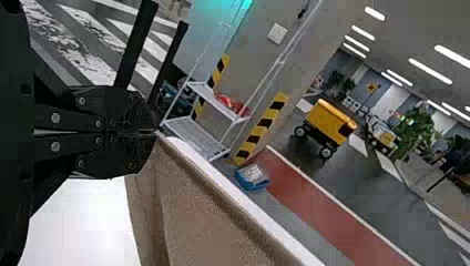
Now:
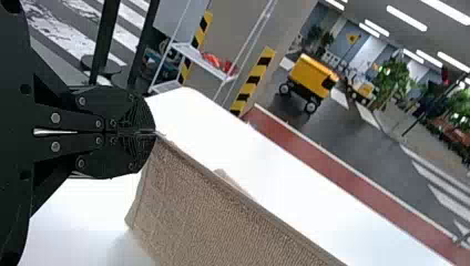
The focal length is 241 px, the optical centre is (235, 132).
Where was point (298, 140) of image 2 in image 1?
[309, 186]
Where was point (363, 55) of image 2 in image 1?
[384, 104]
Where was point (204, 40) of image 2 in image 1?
[220, 80]
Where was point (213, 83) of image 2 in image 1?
[224, 123]
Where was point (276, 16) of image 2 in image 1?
[291, 63]
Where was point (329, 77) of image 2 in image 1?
[347, 123]
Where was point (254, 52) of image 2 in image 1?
[267, 96]
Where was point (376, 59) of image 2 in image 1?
[398, 108]
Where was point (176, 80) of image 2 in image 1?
[190, 116]
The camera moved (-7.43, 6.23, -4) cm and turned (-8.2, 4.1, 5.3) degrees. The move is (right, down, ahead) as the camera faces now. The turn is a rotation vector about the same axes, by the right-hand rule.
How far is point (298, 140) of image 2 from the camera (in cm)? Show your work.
In image 1: (309, 186)
Lens distortion: small
Corrected for the turn = (309, 186) rotated by (8.2, -4.1, -5.3) degrees = (292, 144)
Disparity in x = 292 - 298 = -6 px, too small to triangulate
Depth by eye ≈ 292.7 cm
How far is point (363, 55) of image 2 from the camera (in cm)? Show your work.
In image 1: (384, 104)
Lens distortion: small
Corrected for the turn = (384, 104) rotated by (8.2, -4.1, -5.3) degrees = (361, 57)
Disparity in x = 361 - 363 = -2 px, too small to triangulate
Depth by eye ≈ 826.2 cm
